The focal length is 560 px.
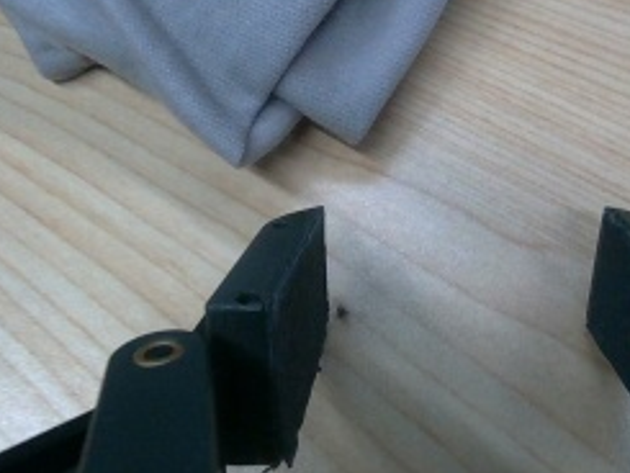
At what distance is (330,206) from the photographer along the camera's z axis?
124 mm

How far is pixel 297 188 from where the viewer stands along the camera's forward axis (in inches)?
5.05

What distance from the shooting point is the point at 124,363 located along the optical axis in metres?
0.067

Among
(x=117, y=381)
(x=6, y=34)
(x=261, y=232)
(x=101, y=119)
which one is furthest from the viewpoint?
(x=6, y=34)

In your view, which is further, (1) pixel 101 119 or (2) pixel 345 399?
(1) pixel 101 119

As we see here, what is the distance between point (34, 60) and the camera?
15.3 cm

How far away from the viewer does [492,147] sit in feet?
0.405

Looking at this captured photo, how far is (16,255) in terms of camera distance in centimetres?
13.4

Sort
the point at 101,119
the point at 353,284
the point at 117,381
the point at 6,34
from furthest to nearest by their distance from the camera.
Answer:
the point at 6,34 → the point at 101,119 → the point at 353,284 → the point at 117,381

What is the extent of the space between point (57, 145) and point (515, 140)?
110mm

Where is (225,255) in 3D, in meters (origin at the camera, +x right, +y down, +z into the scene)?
(-0.018, 0.004, 0.124)

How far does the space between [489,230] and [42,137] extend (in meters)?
0.111

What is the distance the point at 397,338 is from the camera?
108 millimetres

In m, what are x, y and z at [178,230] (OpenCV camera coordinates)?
(-0.029, -0.001, 0.129)

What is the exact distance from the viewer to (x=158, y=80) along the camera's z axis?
0.416 ft

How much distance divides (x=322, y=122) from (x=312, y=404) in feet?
0.190

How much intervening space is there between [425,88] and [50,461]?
107mm

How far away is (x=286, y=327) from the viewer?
7.3 centimetres

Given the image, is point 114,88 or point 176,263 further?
point 114,88

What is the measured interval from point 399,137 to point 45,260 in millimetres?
83

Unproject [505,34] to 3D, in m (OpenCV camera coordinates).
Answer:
(0.049, -0.052, 0.138)

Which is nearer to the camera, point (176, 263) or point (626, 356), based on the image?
point (626, 356)

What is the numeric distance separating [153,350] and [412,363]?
0.053 m
